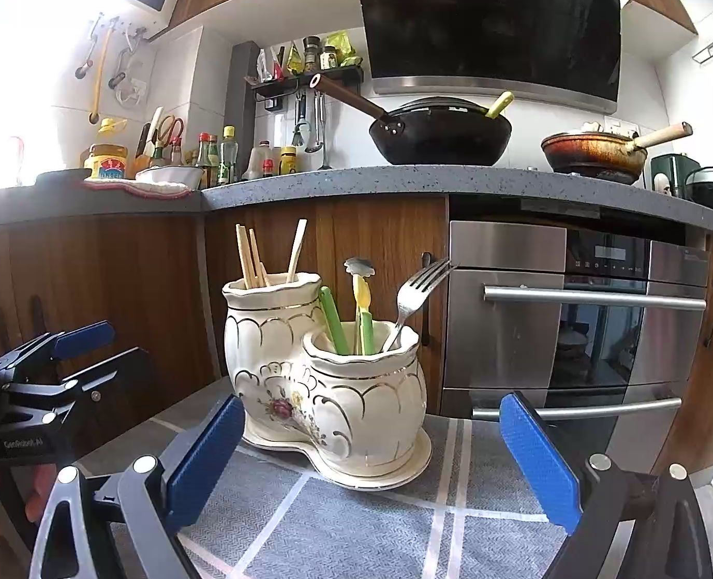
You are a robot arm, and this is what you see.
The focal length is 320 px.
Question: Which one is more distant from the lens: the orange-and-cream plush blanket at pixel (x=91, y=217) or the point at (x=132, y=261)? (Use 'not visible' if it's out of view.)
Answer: not visible

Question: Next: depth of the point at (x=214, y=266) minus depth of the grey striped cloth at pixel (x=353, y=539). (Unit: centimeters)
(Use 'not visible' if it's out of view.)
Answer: 44.0

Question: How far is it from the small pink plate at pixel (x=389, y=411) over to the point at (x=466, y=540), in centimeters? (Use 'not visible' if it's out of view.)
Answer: not visible

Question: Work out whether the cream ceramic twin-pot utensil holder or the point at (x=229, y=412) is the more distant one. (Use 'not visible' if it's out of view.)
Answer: cream ceramic twin-pot utensil holder

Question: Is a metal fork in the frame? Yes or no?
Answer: Yes.

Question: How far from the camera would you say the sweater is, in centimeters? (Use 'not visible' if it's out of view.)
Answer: not visible

